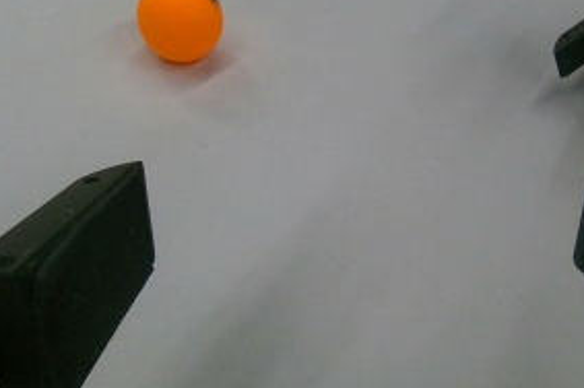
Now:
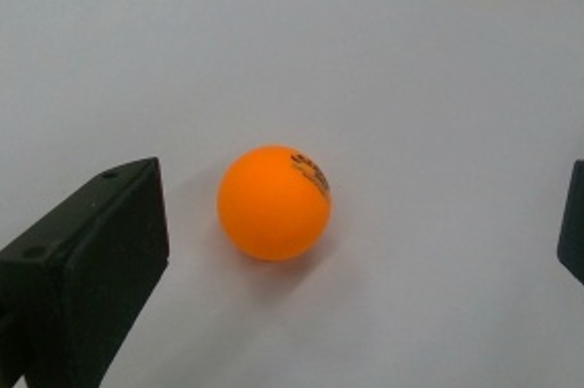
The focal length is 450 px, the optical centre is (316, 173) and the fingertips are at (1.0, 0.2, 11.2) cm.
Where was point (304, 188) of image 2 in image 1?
[200, 3]
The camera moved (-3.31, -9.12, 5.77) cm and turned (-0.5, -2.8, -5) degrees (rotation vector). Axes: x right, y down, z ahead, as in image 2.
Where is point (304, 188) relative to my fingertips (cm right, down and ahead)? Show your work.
In image 1: (200, 3)
Lens distortion: small
Corrected for the turn = (200, 3) rotated by (0.5, 2.8, 5) degrees = (238, -8)
Shift in y = -8 - 188 = -196 px
Pixels from centre = -8 - 173 = -181 px
Depth = (focal length · move down - pixels from centre · move ahead) / shift = (450 · (-9.12) - (-181) · 5.77) / (-196) = (-4104 - (-1044.37)) / (-196) = -3059.63 / (-196) = 15.6 cm
Right of the camera = (x - centre x) · depth / focal length = (304 - 316) · 15.6 / 450 = -0.4 cm
Down from the camera = (y - centre y) · depth / focal length = (188 - 173) · 15.6 / 450 = 0.5 cm
From the fingertips = (right, down, depth) - fingertips = (-0.4, 0.5, 15.6) - (1.0, 0.2, 11.2) = (-1.4, 0.3, 4.4) cm
Is that point where the fingertips would close? no
